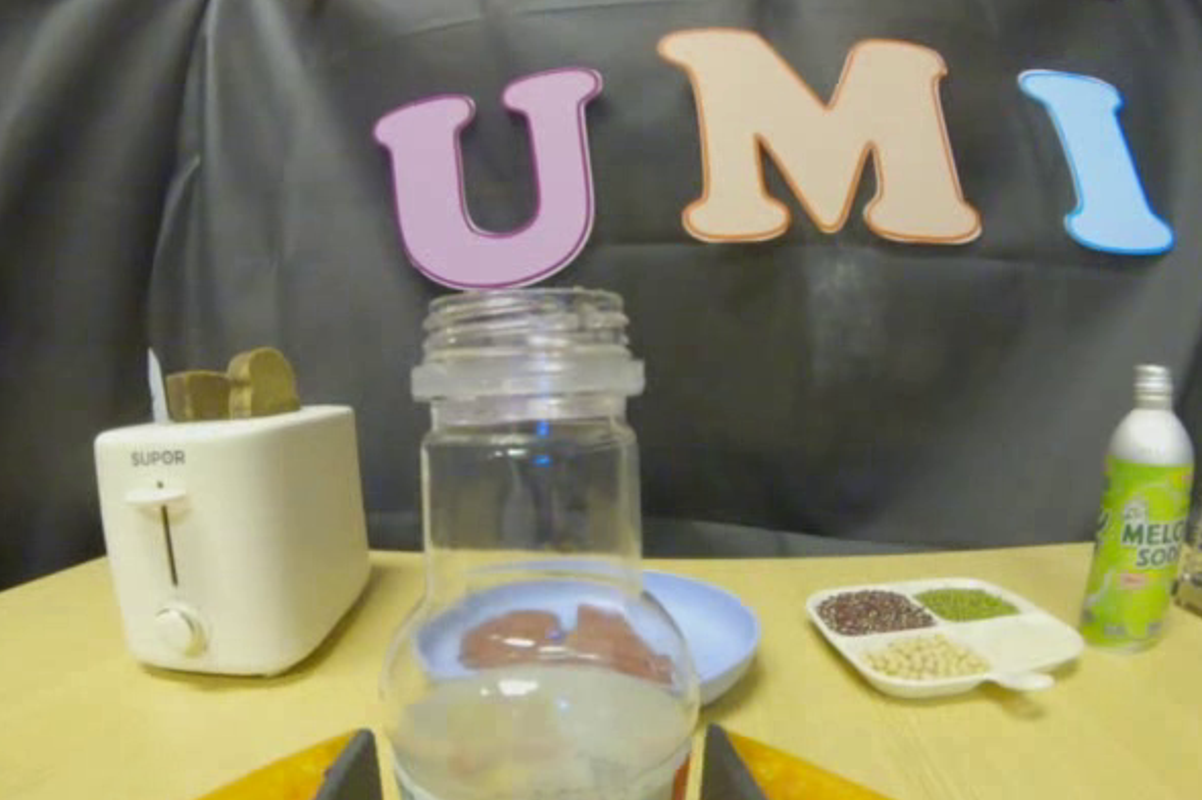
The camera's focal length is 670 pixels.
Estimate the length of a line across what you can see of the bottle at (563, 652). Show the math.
Physical span ≈ 5.6 cm
Edge pixels: (390, 658), (690, 649)
Span in the image = √((690 - 390)² + (658 - 649)²) = 300 px
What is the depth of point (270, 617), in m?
0.357
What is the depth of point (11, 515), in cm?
67.3
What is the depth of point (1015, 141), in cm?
55.3
